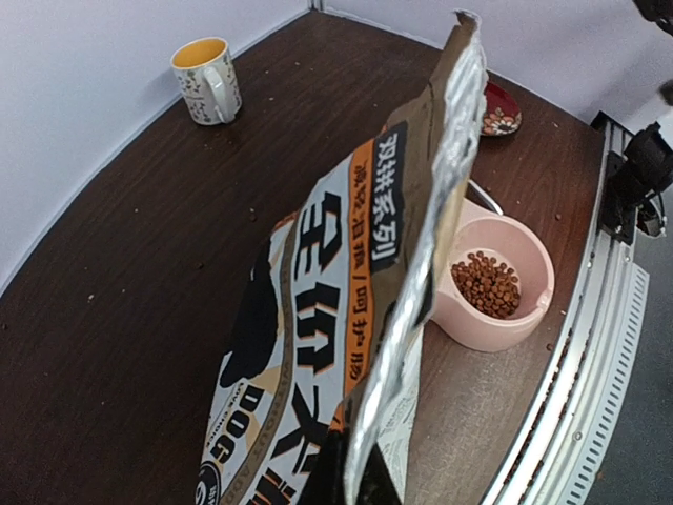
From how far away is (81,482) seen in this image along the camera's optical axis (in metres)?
0.286

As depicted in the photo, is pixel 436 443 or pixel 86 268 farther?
pixel 86 268

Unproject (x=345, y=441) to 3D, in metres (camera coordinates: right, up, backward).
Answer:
(0.000, -0.035, -0.064)

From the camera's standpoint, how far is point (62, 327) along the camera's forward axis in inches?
14.47

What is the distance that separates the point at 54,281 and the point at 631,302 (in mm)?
833

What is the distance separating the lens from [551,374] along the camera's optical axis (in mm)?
356

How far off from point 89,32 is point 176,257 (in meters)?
0.374

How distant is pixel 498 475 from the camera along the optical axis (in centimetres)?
31.0

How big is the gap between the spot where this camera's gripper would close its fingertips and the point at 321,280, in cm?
6.0

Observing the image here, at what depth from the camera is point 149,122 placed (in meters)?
0.525

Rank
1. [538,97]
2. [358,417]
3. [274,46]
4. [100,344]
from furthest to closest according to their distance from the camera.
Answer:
[274,46] → [538,97] → [100,344] → [358,417]

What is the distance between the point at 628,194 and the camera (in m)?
0.431

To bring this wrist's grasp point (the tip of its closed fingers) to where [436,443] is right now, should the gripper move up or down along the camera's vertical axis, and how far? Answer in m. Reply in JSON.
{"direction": "down", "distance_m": 0.133}

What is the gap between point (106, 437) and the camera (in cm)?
31.5

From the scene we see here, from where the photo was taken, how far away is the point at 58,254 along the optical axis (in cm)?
41.4

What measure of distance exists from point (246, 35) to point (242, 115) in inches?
10.38

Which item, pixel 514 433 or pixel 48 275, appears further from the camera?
pixel 48 275

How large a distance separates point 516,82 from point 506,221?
46.2 centimetres

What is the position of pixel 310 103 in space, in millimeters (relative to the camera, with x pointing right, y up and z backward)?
(-57, 260, -532)

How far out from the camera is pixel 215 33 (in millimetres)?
553

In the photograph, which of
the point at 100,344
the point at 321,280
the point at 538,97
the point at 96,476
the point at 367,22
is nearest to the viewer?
the point at 321,280

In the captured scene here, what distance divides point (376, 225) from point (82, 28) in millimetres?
561

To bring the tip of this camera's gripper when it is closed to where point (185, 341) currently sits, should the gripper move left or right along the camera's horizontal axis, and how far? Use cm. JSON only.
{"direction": "left", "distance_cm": 18.4}

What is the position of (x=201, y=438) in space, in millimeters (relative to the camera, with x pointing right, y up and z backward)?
(-153, -184, -323)

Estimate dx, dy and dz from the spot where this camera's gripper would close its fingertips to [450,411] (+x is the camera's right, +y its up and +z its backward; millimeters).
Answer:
(110, -103, -249)

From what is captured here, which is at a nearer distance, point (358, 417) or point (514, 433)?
point (358, 417)

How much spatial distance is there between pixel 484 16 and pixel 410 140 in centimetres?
70.6
